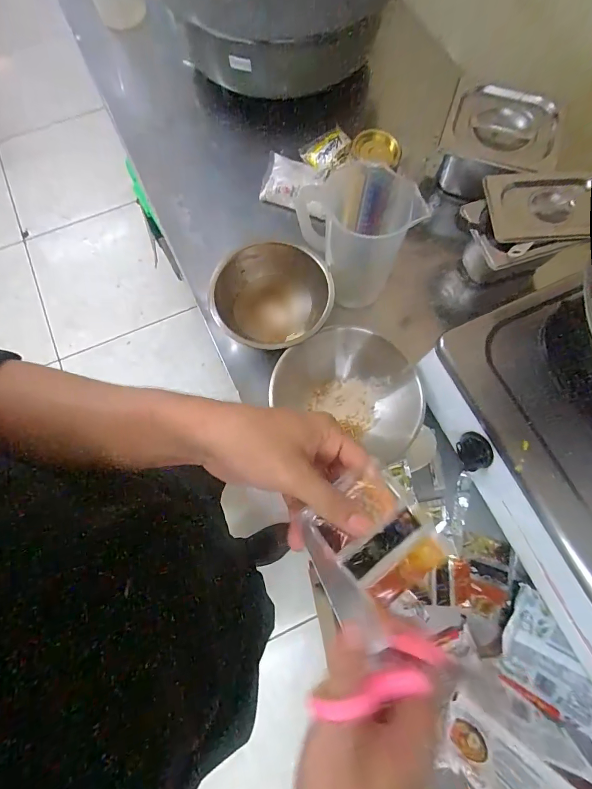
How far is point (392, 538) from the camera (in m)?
0.259
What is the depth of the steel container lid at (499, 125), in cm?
60.7
